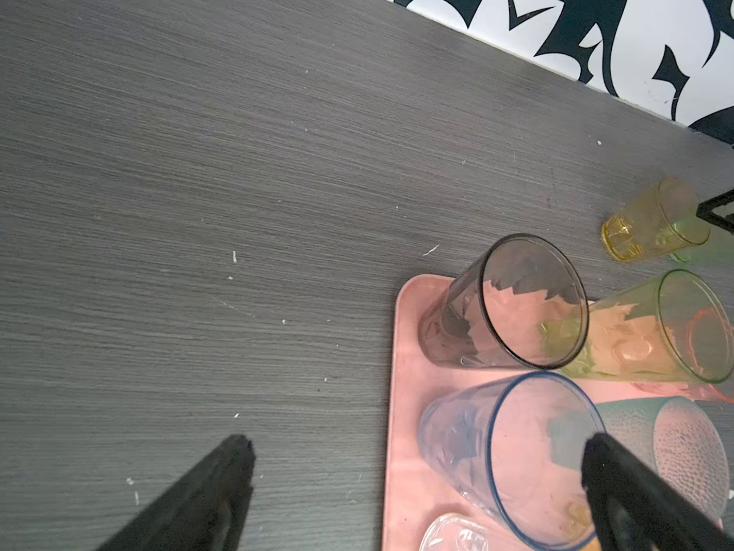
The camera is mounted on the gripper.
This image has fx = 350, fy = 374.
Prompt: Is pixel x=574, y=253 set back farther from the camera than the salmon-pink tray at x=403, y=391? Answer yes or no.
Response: Yes

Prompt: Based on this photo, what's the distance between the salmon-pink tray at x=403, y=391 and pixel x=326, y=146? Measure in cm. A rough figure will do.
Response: Roughly 24 cm in a straight line.

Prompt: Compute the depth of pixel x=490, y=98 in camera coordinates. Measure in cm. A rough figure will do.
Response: Close to 45 cm.

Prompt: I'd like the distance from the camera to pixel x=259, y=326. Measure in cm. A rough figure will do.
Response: 31 cm.

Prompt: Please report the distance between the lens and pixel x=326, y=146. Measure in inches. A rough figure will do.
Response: It's about 15 in away.

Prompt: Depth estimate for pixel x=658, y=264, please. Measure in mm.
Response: It's roughly 445 mm from the lens.

